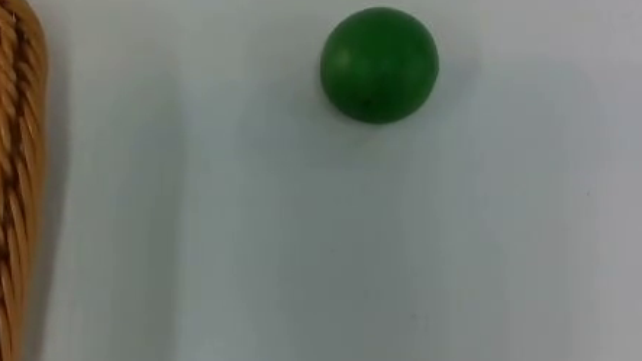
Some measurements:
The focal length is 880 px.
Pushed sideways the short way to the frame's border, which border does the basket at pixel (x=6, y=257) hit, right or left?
left
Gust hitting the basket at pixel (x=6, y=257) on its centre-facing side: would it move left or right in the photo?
left
